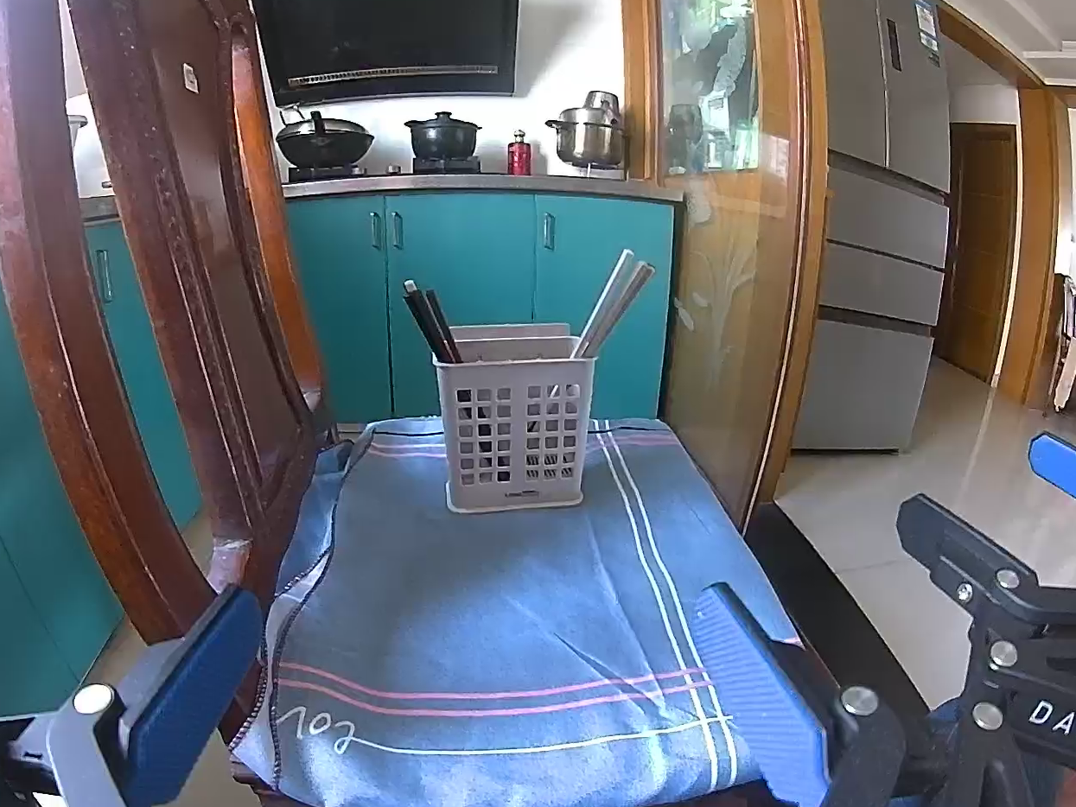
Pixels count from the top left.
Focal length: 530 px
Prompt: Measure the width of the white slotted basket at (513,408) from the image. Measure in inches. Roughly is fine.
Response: 5 inches.

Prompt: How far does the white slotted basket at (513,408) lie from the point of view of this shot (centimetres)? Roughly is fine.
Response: 47 centimetres.

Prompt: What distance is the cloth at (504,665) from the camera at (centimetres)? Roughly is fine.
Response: 33 centimetres.

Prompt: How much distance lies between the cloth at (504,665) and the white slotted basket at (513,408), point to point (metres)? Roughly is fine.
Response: 0.22 metres.

